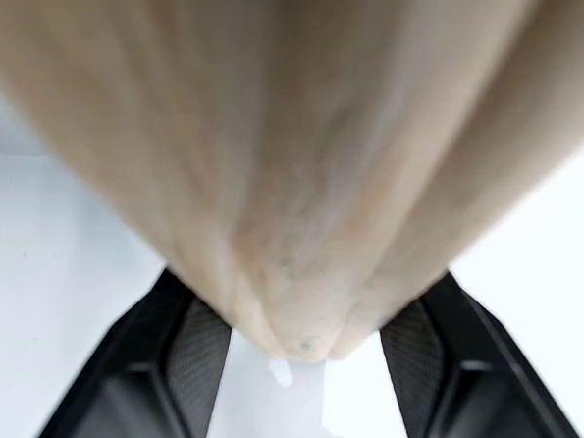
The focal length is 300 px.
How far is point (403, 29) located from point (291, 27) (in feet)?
0.048

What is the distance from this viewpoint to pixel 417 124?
39mm

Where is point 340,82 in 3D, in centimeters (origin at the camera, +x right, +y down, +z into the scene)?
(0.6, -1.8, 3.9)

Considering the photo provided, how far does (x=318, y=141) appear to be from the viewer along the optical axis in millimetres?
42

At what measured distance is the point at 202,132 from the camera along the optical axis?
0.042m

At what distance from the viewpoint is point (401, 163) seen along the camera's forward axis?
41 mm

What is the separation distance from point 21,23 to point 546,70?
0.250 feet

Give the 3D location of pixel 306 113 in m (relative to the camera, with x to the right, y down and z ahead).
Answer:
(0.002, -0.014, 0.041)

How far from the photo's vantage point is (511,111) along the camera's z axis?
3.8 centimetres

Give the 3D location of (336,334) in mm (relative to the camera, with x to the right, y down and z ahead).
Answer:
(11, 29, 74)

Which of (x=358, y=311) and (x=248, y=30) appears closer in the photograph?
(x=248, y=30)

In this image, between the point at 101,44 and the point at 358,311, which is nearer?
the point at 101,44

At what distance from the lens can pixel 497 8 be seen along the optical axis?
1.35 inches

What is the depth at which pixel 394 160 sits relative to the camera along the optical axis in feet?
0.134

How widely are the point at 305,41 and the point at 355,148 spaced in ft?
0.050

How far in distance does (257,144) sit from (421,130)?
2.2 centimetres

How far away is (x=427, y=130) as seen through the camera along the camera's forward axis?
39mm

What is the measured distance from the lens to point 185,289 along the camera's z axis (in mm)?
62

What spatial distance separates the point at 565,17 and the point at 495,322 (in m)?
0.047

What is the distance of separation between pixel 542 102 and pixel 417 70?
0.017 meters

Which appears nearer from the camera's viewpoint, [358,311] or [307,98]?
[307,98]
